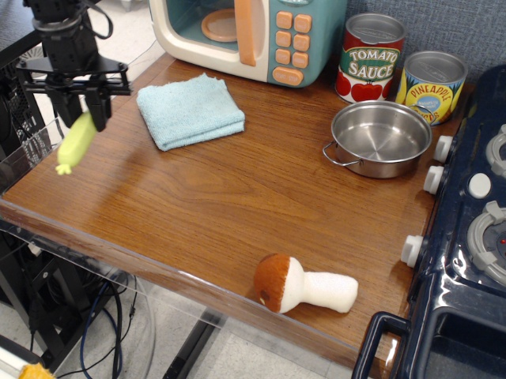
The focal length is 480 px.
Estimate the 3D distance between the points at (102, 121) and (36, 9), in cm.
11.6
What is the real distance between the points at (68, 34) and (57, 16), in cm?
1.6
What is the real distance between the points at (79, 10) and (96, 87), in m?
0.068
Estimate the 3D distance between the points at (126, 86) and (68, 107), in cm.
6.6
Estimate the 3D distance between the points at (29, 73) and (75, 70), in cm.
5.3
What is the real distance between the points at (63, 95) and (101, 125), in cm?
4.3
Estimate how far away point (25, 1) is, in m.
0.399
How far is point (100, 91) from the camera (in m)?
0.447
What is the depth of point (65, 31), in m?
0.403
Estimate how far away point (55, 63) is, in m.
0.431
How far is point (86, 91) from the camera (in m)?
0.445
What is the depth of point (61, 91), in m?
0.452
